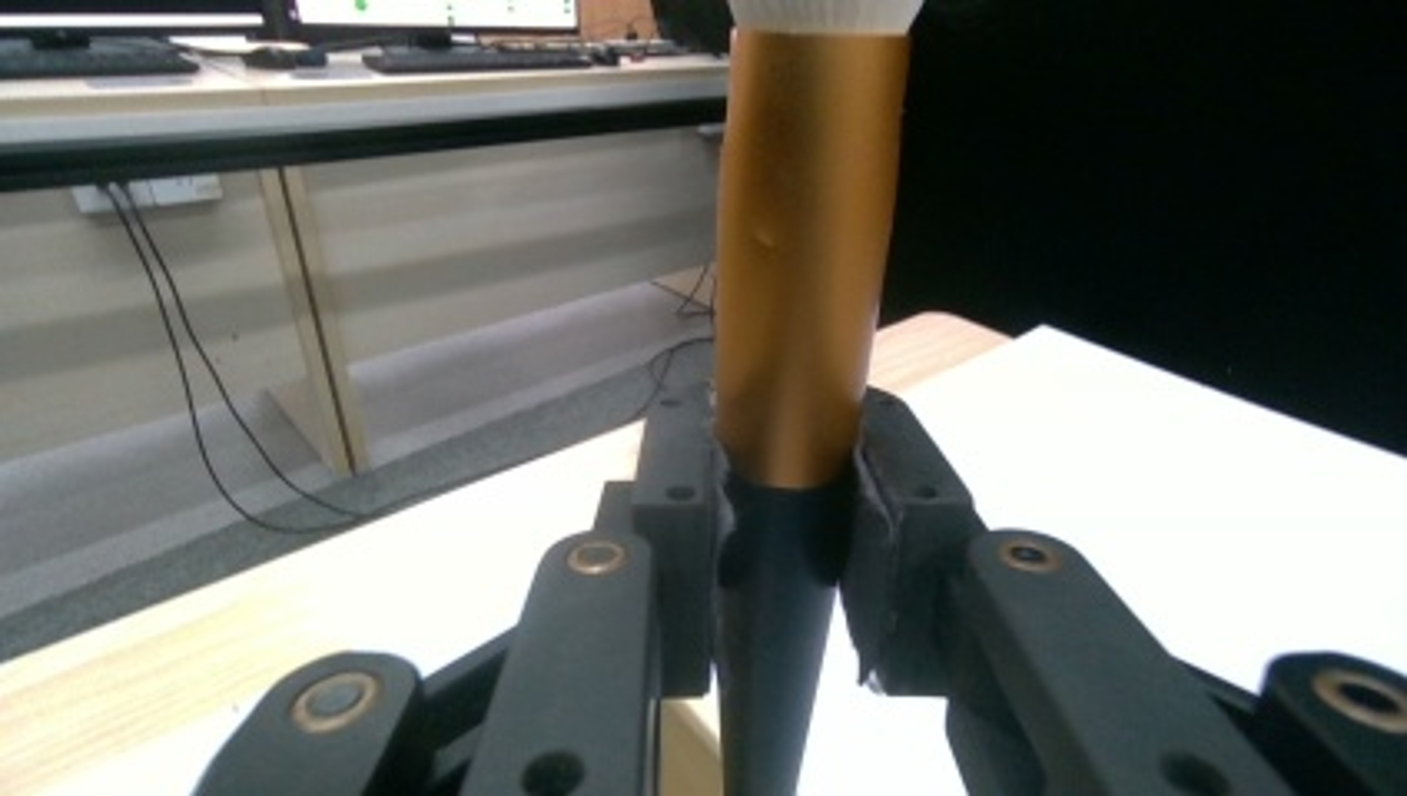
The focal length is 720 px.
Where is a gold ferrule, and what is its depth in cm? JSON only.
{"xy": [808, 177], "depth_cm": 7.2}
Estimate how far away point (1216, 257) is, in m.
0.886
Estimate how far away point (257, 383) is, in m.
1.218
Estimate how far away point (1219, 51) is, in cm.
82.0
